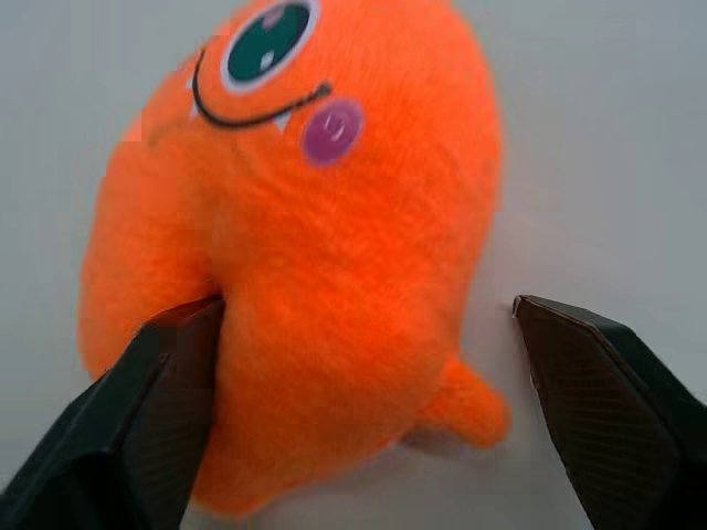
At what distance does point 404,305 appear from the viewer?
0.233 feet

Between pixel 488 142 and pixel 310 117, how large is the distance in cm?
3.8

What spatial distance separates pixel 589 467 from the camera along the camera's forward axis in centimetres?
7.3

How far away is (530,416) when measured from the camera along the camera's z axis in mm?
93

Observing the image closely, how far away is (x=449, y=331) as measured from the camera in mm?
77

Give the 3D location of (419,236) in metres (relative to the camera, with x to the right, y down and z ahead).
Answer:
(0.012, -0.005, 0.076)

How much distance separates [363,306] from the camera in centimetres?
6.9

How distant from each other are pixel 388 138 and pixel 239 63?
38 mm

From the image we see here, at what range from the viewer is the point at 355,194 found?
77mm

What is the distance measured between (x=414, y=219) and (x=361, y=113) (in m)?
0.021

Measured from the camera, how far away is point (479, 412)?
8.6 centimetres

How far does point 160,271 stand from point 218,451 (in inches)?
1.46

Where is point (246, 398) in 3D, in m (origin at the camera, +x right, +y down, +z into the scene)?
(-0.018, 0.023, 0.076)

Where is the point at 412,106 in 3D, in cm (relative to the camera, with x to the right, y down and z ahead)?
(1.2, -2.8, 7.8)

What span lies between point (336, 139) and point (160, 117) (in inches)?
1.75

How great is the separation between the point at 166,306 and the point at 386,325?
46mm

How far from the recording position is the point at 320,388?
0.228ft

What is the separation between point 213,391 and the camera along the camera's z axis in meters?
0.083
